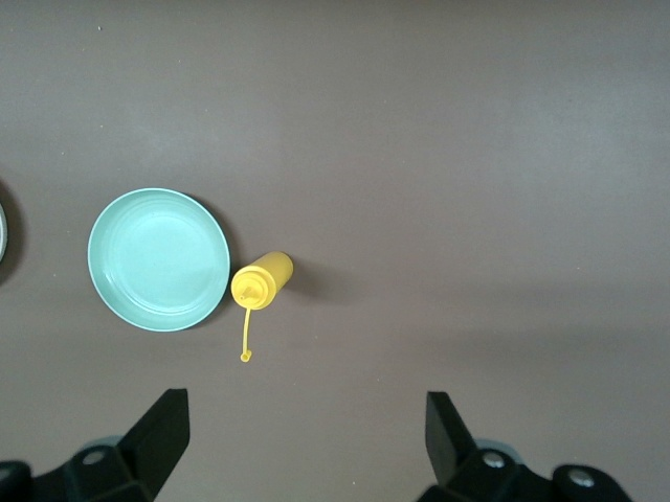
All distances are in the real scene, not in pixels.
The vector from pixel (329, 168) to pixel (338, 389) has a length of 314 millimetres.
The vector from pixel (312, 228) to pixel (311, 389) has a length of 236 millimetres.
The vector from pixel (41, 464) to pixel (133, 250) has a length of 389 millimetres.
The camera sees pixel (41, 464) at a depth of 634 millimetres.
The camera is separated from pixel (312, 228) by 552 millimetres.
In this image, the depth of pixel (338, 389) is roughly 587 millimetres.
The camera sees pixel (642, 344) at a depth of 552 millimetres.
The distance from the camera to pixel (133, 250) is 566 millimetres.
